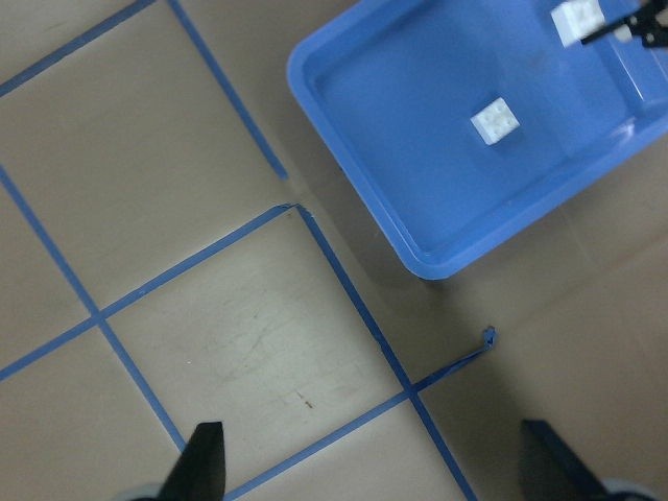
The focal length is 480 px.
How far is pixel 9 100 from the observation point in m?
0.479

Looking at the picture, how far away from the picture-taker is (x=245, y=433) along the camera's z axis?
52.0cm

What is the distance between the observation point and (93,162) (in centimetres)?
48.9

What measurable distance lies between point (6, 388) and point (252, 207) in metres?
0.321

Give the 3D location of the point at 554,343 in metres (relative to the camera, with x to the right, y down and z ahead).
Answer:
(0.236, 0.103, 0.526)

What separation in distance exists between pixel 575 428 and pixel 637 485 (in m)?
0.104

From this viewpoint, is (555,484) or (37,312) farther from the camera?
(37,312)

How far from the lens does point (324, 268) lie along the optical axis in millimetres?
509

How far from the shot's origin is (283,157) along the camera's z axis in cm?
49.7

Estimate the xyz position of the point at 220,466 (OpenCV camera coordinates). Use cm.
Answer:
(-3.4, 6.3, 14.1)

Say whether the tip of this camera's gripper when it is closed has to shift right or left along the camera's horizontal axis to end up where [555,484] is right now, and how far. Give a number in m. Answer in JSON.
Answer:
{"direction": "right", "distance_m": 0.043}

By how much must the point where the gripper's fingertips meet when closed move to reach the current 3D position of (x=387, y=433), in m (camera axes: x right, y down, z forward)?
(0.042, 0.143, 0.367)

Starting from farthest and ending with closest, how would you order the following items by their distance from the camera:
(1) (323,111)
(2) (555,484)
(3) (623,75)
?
1. (3) (623,75)
2. (1) (323,111)
3. (2) (555,484)

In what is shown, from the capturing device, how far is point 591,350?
0.529 meters

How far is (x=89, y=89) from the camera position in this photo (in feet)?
1.581

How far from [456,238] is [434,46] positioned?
0.649 feet

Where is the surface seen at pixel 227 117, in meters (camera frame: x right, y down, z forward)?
(-0.113, -0.135, 0.491)

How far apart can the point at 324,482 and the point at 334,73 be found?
436mm

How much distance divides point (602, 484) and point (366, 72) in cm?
44.6

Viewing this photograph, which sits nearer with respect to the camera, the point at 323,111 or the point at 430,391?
the point at 323,111

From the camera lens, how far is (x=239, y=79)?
0.488 meters

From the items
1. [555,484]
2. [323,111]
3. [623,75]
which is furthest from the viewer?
[623,75]

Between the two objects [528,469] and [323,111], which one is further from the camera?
[323,111]

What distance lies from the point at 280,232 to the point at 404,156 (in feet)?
0.496

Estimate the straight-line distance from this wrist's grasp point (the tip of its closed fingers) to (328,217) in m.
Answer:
0.357

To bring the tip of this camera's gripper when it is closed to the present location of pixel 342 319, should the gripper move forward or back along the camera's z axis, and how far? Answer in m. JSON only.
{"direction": "forward", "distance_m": 0.354}

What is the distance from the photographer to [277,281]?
508mm
